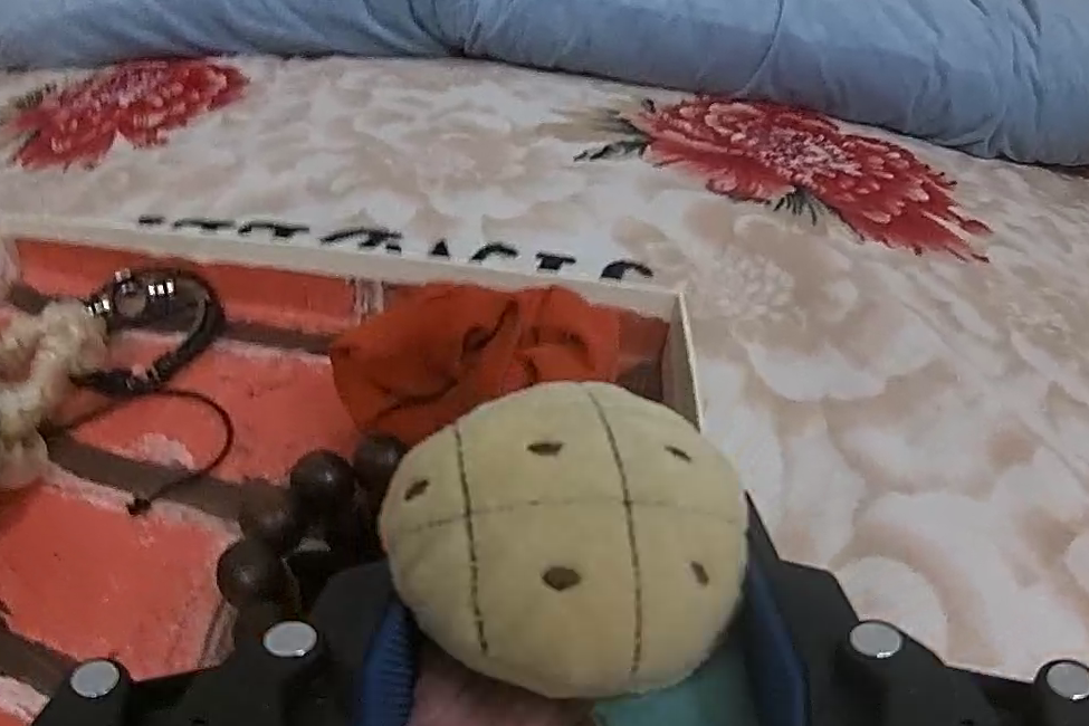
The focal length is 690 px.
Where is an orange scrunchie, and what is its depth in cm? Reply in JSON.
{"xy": [450, 349], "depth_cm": 18.2}
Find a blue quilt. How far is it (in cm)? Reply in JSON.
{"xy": [977, 57], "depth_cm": 53.9}
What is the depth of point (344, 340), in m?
0.199
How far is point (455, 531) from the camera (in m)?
0.086
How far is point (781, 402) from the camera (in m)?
0.256
